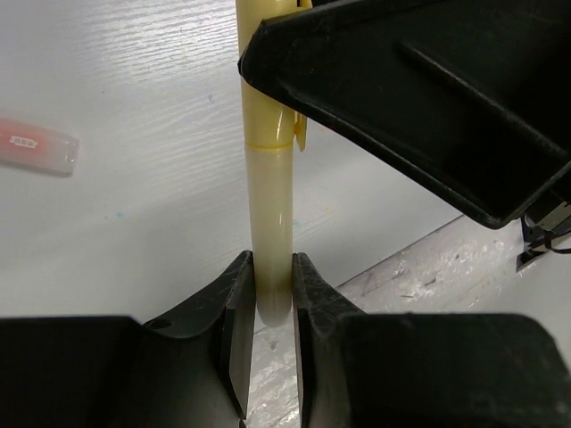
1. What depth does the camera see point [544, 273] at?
Estimated at 19.3 in.
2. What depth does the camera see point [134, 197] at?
Estimated at 9.5 in.
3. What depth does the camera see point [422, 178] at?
Estimated at 3.7 in.
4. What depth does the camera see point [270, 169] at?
Estimated at 4.2 in.
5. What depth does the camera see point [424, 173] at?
Estimated at 3.6 in.
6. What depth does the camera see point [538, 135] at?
Estimated at 3.4 in.
